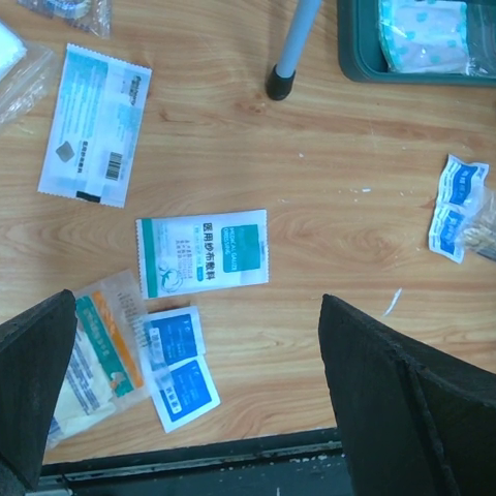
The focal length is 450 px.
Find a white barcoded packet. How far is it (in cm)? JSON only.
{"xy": [97, 124], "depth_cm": 31.2}
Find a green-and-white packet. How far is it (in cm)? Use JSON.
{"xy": [203, 253], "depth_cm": 34.4}
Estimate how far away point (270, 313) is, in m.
0.368
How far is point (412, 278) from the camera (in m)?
0.410
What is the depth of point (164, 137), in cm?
32.9
